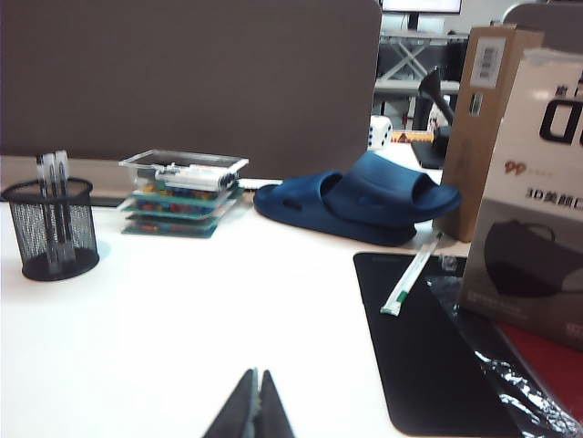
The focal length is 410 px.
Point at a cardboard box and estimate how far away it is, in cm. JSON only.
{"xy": [496, 47], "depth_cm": 53.5}
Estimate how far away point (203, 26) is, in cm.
69.2
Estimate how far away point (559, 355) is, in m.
0.38
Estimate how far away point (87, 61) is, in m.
0.72
